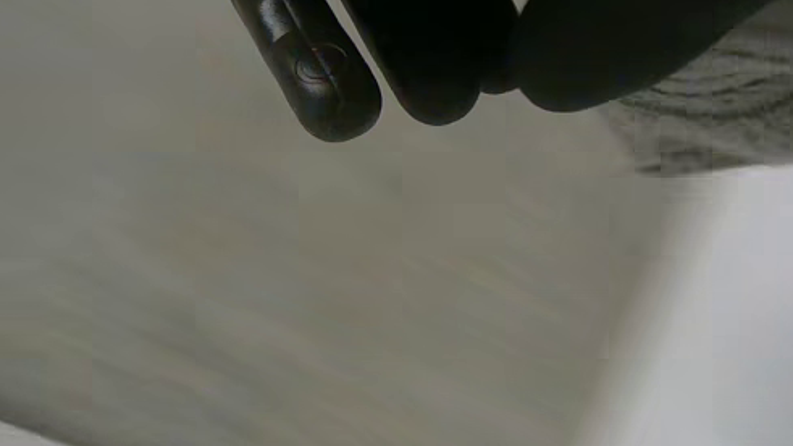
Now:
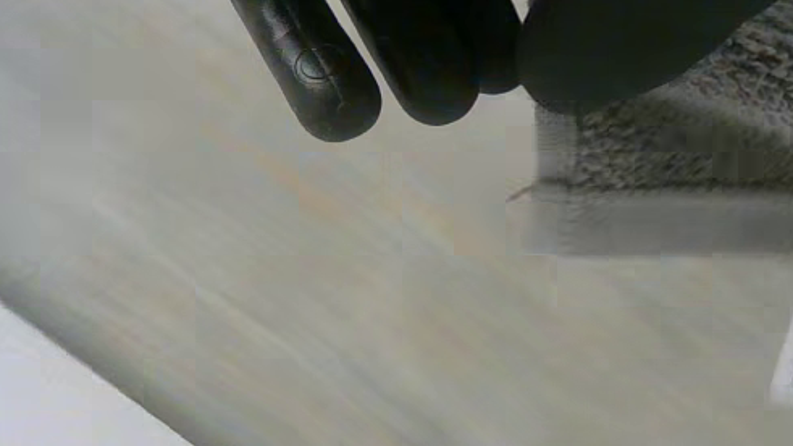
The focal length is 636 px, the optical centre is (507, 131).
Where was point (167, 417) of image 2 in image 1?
out of view
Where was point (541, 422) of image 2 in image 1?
[294, 296]
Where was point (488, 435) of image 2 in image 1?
[242, 317]
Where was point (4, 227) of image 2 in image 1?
out of view
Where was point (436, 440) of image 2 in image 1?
[188, 330]
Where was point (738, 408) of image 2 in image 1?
[479, 255]
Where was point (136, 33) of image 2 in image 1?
out of view
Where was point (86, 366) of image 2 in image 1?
out of view
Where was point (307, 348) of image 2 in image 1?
[30, 262]
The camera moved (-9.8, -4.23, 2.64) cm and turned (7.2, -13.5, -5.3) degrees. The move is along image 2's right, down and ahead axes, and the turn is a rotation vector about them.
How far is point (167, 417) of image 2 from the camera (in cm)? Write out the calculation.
In image 1: out of view, so can't triangulate
Estimated depth: about 54.4 cm
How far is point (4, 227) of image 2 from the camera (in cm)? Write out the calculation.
In image 1: out of view, so can't triangulate
Estimated depth: about 57.4 cm
